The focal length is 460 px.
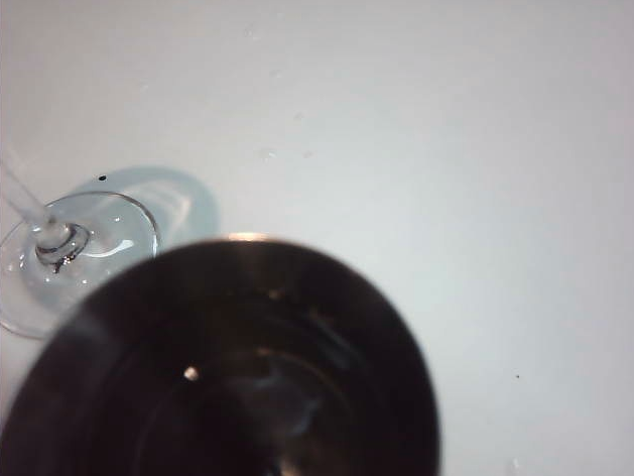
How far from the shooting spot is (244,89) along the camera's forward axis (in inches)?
10.42

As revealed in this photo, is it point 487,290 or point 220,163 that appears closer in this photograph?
point 487,290

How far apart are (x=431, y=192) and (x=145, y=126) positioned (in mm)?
157

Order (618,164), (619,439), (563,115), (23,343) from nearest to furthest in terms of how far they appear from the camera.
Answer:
(619,439) → (23,343) → (618,164) → (563,115)

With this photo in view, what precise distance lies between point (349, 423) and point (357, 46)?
21.7 centimetres

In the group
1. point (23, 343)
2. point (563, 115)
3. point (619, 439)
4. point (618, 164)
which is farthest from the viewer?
point (563, 115)

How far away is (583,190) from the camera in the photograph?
0.694 ft

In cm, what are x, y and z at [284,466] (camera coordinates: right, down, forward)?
(-1.1, 7.6, 15.3)

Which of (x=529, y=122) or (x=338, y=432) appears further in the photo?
(x=529, y=122)

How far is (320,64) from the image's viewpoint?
0.899 ft

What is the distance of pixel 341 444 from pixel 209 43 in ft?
0.81

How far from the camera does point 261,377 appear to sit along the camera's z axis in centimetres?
17.4

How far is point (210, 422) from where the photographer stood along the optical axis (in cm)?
16.7

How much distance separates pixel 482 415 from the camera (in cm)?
16.0

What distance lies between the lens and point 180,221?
21.4cm

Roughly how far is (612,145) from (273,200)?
169 millimetres

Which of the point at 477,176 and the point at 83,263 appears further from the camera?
the point at 477,176

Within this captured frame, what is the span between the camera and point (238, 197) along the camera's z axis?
8.69 inches

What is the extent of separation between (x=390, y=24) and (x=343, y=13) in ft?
0.11

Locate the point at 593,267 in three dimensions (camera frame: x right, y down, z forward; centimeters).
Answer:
(11.4, 1.2, 18.9)

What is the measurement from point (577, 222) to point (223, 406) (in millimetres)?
167

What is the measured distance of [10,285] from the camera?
7.79 inches

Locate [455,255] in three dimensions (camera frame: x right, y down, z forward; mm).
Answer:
(59, 8, 196)
